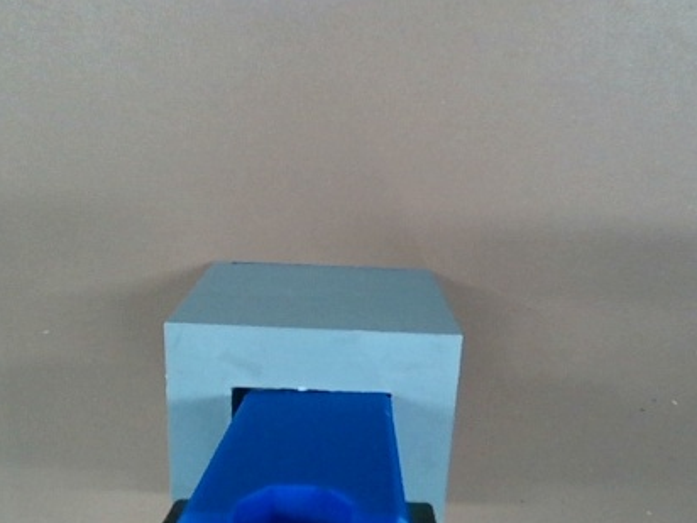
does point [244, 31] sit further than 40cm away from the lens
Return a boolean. False
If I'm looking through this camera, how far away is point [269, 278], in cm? Point [269, 278] sits about 24.9cm away.
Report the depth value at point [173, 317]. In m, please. Looks like 0.199m.
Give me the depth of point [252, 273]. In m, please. Roughly 0.257m.
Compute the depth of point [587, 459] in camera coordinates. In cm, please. Point [587, 459] sits about 29.3cm away.
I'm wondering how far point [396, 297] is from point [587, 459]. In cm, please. That's roughly 13.5cm.
